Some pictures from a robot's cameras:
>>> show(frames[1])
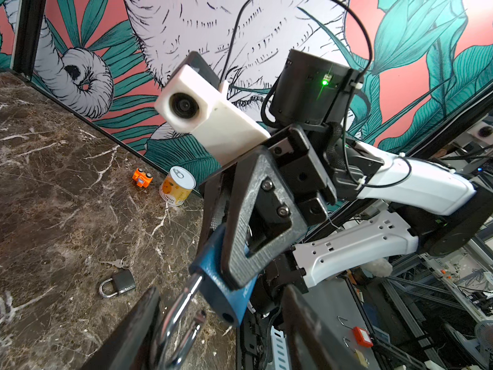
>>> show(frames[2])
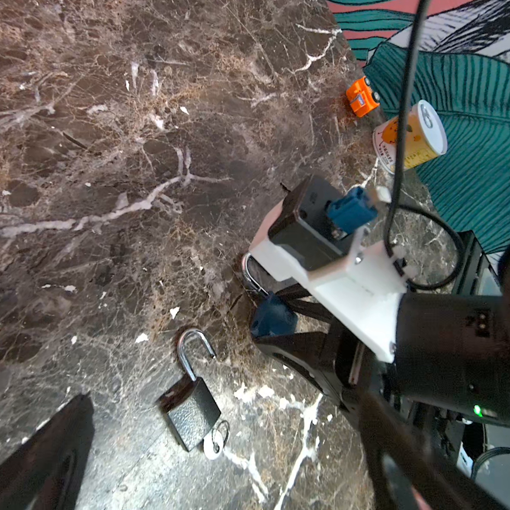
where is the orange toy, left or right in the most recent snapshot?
right

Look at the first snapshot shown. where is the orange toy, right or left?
left

